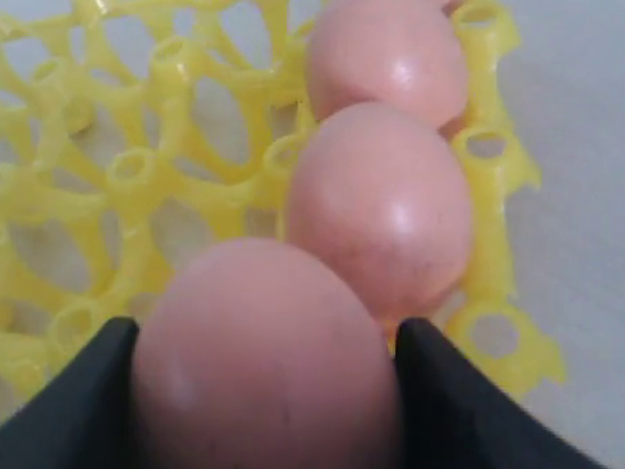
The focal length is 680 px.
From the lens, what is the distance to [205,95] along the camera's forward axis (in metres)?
0.27

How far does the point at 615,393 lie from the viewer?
17.1cm

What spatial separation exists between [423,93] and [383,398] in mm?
76

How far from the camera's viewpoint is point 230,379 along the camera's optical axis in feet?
0.30

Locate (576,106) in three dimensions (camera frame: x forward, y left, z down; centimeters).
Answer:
(22.1, -8.3, -4.1)

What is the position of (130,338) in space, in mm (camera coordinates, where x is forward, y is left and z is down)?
(109, 29, 17)

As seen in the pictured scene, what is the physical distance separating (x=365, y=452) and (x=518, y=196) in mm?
131

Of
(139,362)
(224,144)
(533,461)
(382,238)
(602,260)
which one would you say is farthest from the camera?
(224,144)

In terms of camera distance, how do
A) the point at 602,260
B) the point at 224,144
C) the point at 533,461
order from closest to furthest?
the point at 533,461, the point at 602,260, the point at 224,144

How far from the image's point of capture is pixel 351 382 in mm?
97

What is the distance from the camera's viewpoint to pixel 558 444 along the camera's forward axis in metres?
0.08

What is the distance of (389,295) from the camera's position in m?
0.13

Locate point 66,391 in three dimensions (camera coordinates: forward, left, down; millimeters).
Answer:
(91, 33, 21)

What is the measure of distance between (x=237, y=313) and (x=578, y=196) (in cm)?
13.9

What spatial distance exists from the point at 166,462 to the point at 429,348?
0.138 feet

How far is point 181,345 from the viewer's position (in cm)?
9.6

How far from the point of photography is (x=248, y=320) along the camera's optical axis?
96 millimetres

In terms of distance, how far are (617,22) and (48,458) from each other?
0.23 m

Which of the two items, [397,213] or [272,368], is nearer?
[272,368]

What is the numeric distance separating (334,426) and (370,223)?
1.73 inches

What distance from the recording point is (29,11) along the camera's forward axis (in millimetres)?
355

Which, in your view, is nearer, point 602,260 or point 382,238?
point 382,238

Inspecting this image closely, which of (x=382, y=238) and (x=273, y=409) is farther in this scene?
(x=382, y=238)
